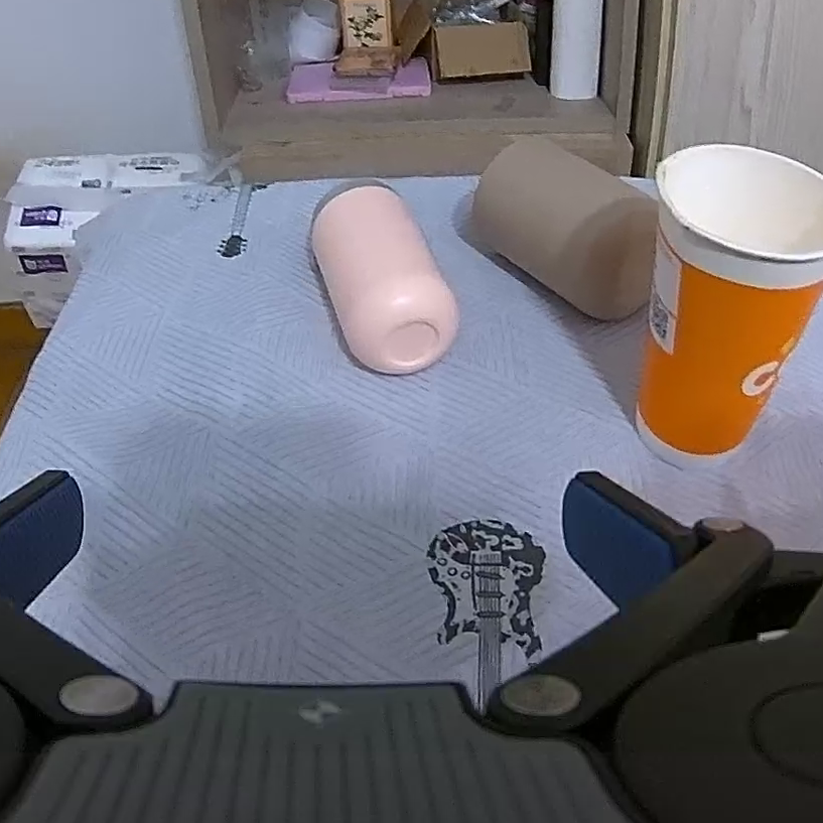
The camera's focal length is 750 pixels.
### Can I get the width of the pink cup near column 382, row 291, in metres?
0.060 metres

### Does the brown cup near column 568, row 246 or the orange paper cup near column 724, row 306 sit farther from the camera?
the brown cup

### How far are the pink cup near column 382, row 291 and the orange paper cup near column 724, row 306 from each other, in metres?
0.168 metres

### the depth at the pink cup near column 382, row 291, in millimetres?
370 millimetres

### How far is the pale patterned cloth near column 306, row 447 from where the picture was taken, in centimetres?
36.4 centimetres

